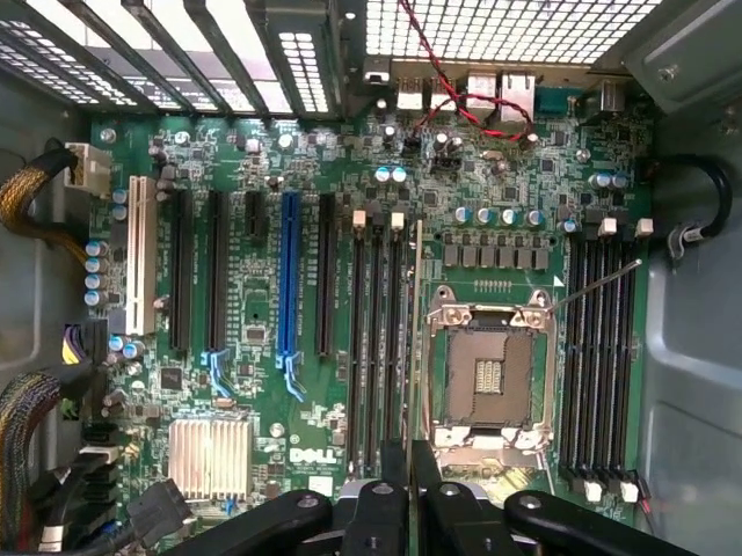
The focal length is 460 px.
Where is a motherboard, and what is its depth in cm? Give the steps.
Location: (315, 294)
Endpoints: (105, 320), (643, 304)
Apparent size = sqrt((643 - 105)**2 + (320 - 304)**2) = 538 px
True size ~ 30.9 cm
Depth = focal length * true size / apparent size = 460 * 30.9 / 538 = 26.4 cm
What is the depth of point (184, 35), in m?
0.171
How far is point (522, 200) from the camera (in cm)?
26.2
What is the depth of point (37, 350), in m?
0.231
